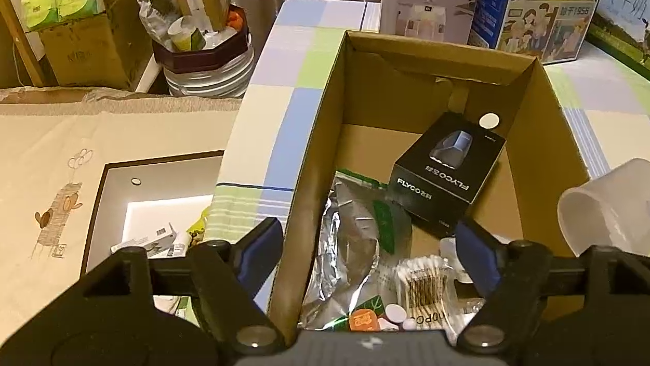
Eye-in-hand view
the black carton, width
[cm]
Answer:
7.8
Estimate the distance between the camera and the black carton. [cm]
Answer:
34.8
